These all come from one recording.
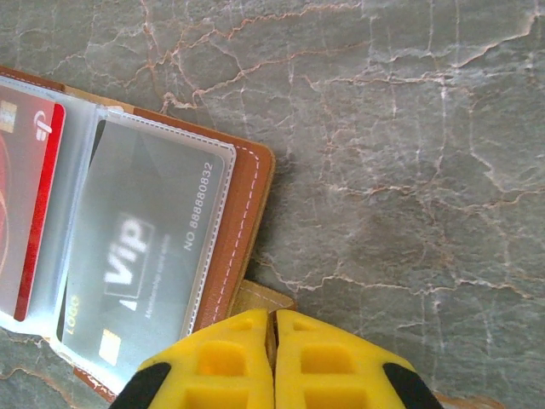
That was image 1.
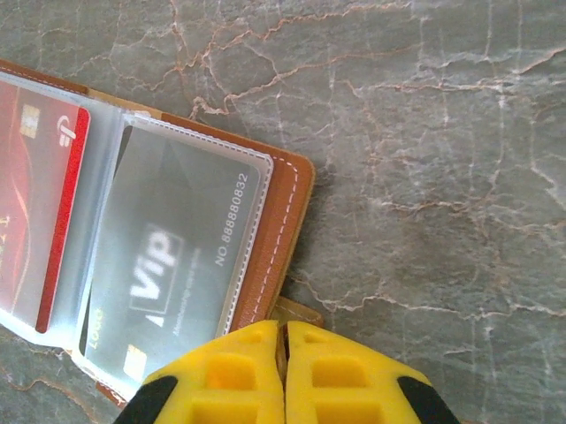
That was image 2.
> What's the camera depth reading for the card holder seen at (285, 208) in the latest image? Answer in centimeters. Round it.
9 centimetres
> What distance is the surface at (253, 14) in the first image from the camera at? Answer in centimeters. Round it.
10 centimetres
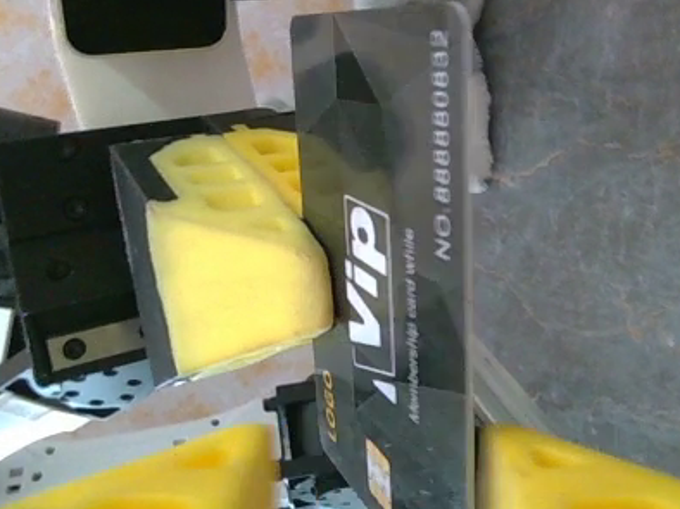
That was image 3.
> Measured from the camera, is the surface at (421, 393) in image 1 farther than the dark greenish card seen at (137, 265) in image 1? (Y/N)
N
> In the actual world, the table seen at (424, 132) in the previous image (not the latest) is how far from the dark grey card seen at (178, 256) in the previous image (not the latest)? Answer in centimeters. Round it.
8 centimetres
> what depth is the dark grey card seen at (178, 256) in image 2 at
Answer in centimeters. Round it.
10 centimetres
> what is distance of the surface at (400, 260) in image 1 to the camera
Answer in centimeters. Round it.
9 centimetres
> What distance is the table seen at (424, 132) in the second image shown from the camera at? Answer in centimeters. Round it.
9 centimetres
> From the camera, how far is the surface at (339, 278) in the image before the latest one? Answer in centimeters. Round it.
10 centimetres
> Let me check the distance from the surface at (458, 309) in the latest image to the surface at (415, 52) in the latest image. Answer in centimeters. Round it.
3 centimetres
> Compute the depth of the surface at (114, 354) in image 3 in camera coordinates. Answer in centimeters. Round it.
19 centimetres
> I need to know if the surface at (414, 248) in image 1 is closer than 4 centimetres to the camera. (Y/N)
N
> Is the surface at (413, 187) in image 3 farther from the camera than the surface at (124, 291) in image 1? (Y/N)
N
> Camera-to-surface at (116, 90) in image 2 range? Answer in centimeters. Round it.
13 centimetres
